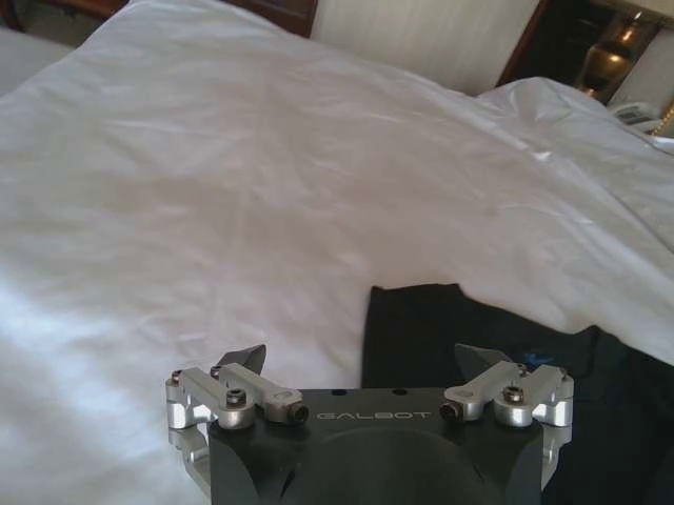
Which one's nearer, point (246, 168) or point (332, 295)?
point (332, 295)
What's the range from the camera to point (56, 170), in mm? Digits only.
382
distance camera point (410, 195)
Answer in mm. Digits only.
572
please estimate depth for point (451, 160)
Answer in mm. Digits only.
733
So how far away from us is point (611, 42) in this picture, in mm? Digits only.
1955
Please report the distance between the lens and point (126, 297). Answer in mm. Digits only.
288
